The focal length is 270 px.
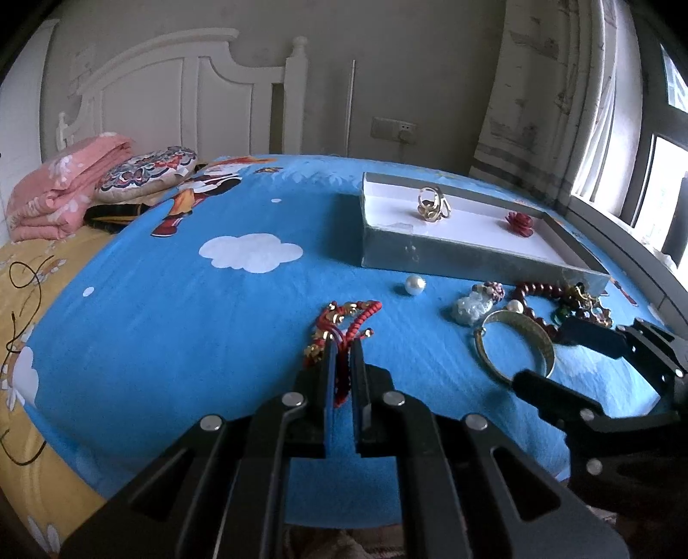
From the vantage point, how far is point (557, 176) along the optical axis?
48.1 centimetres

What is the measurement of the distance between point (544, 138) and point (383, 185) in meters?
0.67

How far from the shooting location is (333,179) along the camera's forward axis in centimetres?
38.8

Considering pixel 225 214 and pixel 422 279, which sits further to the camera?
pixel 225 214

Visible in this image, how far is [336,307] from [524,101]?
2.925 ft

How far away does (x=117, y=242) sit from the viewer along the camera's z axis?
20.5 cm

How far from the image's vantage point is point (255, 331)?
0.465ft

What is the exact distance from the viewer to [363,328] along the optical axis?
15.1 cm

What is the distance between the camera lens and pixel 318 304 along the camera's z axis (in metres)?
0.16

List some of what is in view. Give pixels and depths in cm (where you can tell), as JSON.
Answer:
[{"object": "blue bedspread", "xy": [172, 310], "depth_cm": 14.6}, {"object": "loose pearl", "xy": [415, 285], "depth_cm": 17.4}, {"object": "red cord bracelet", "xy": [344, 320]}, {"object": "grey tray", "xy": [473, 254], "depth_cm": 18.4}, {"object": "pale stone charm", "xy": [471, 308], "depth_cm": 15.7}, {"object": "gold ring", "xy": [432, 205]}]

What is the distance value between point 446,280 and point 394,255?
0.05 m

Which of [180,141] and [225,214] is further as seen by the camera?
[180,141]

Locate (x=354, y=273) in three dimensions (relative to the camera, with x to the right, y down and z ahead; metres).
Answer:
(0.008, -0.007, 0.195)

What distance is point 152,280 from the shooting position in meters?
0.17

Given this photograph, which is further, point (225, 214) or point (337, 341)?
point (225, 214)

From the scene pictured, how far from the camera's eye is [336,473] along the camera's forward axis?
86mm

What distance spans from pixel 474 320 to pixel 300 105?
96.6cm

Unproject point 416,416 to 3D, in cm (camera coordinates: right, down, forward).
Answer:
(2.2, 4.0, 7.0)
